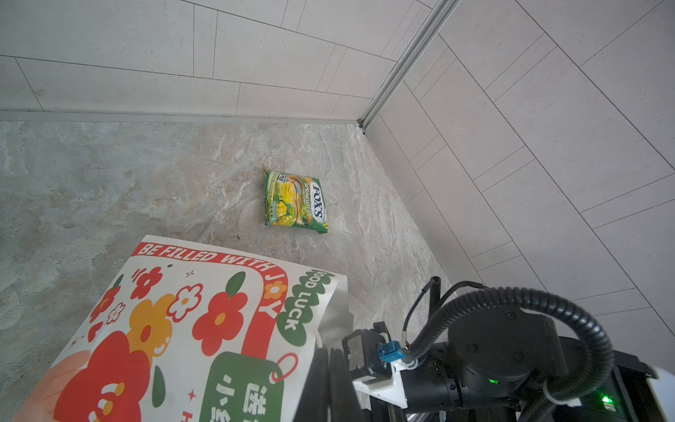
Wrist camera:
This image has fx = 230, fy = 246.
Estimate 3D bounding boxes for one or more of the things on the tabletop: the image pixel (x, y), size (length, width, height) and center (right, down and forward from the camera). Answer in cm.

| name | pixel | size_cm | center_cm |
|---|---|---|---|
| green yellow candy packet | [291, 200] | [13.2, 11.5, 3.8] | [-9.3, -1.5, 52.0] |

